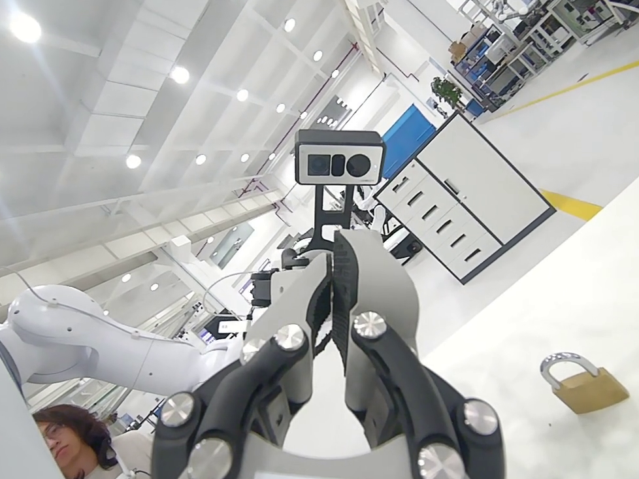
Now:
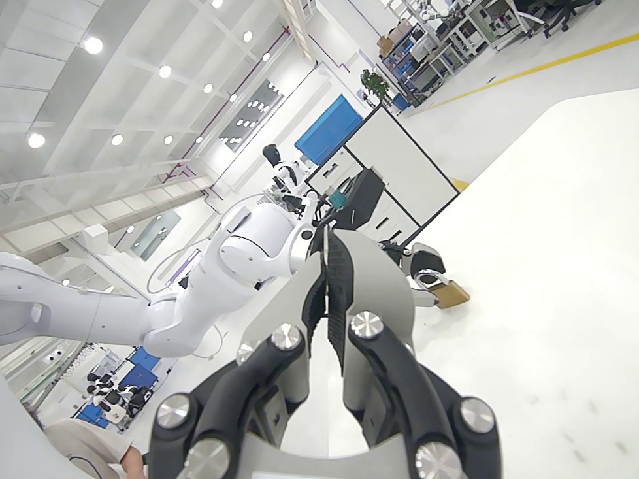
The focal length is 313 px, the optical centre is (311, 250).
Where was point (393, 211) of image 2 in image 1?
[470, 227]
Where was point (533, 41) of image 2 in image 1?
[631, 32]
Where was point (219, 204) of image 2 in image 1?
[288, 217]
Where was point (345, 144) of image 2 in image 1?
[417, 156]
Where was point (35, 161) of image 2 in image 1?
[132, 179]
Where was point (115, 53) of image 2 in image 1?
[200, 81]
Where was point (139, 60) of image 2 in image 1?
[220, 86]
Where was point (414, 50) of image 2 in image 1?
[490, 53]
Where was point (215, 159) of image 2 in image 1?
[286, 174]
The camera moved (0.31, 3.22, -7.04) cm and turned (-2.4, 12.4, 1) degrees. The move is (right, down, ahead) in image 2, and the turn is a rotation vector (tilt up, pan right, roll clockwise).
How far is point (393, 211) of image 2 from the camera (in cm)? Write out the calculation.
In image 1: (470, 227)
Lens distortion: small
Corrected for the turn = (470, 227) rotated by (2.4, -12.4, -1) degrees = (392, 214)
Shift in y = 214 - 211 = 3 px, too small to triangulate
Depth ≈ 245.8 cm
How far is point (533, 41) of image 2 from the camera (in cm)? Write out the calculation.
In image 1: (631, 32)
Lens distortion: too large to triangulate
Depth ≈ 369.7 cm
